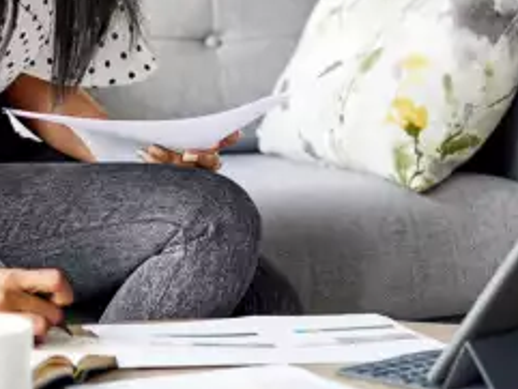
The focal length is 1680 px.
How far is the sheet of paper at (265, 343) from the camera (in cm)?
139.8
